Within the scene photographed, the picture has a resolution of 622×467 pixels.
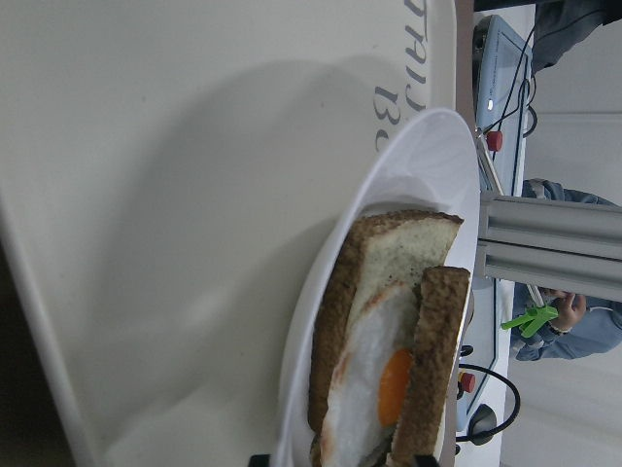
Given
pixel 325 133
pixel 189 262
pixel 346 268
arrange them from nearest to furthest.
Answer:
pixel 189 262 < pixel 346 268 < pixel 325 133

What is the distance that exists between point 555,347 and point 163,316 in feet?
5.22

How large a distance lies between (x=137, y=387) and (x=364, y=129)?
6.21 inches

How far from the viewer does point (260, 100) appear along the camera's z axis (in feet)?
0.56

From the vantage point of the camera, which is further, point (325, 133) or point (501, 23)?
point (501, 23)

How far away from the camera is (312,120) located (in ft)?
0.64

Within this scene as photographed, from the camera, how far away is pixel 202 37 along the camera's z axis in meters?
0.14

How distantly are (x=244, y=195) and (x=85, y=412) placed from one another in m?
0.09

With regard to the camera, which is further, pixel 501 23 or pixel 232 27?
pixel 501 23

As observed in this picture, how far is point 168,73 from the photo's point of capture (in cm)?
13.6

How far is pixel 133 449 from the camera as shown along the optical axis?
14.5 cm

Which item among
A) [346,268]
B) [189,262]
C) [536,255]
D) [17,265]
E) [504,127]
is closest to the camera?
[17,265]

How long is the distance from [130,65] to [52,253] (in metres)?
0.06

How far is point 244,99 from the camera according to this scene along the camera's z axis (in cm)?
16.2

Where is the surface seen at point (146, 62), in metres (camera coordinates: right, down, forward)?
(-0.048, -0.050, 0.130)

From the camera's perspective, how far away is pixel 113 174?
0.416 ft

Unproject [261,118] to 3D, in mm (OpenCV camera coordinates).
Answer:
(-19, -45, 171)

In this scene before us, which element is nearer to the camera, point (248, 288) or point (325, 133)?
point (248, 288)

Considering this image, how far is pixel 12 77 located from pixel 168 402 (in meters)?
0.11

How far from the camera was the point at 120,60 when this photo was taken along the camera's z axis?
124 mm

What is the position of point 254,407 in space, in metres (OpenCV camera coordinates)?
(-0.024, 0.072, 0.191)

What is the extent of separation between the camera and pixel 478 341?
78.6cm
